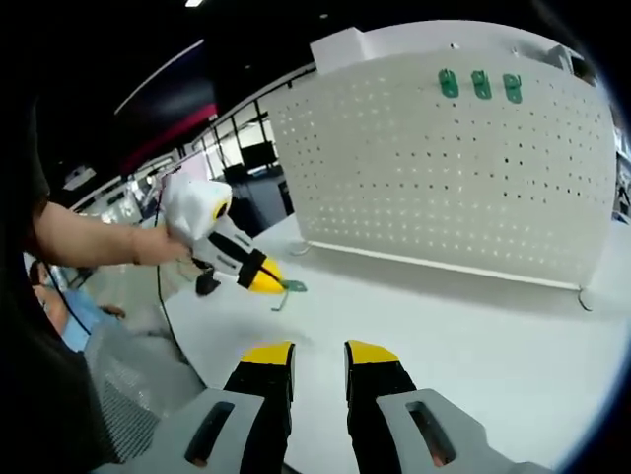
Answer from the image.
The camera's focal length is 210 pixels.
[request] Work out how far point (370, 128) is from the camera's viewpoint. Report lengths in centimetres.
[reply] 29.9 centimetres.
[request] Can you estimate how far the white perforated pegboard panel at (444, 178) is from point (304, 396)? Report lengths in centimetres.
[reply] 35.9 centimetres.
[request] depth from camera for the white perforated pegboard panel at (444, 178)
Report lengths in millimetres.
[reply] 270 millimetres.
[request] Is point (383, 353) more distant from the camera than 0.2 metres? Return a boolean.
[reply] False
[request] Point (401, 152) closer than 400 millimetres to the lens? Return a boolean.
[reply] True
